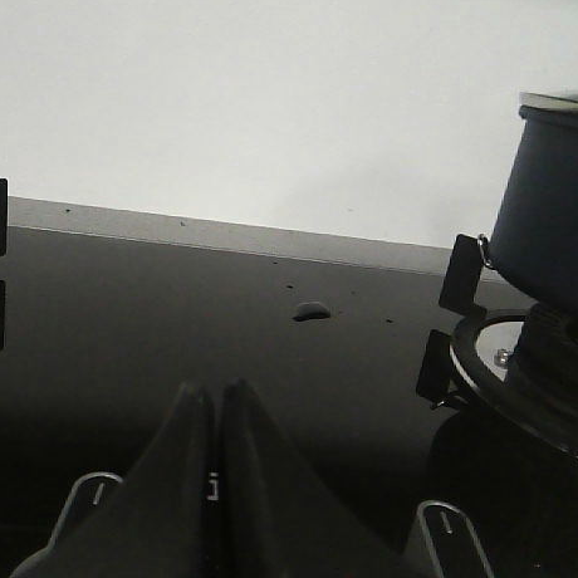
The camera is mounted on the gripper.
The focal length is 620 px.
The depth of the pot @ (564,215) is 28.2 cm.
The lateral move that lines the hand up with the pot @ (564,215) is 15.8 cm right.
